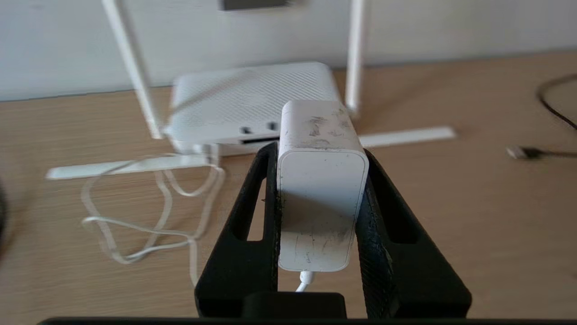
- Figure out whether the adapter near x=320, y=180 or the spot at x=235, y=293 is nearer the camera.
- The spot at x=235, y=293 is closer to the camera.
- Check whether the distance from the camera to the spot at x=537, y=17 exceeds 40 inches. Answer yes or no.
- No
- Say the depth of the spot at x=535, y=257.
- 272 millimetres from the camera.
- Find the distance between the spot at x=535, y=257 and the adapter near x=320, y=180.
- That's roughly 296 millimetres.
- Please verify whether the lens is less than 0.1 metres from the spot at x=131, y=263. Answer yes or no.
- No
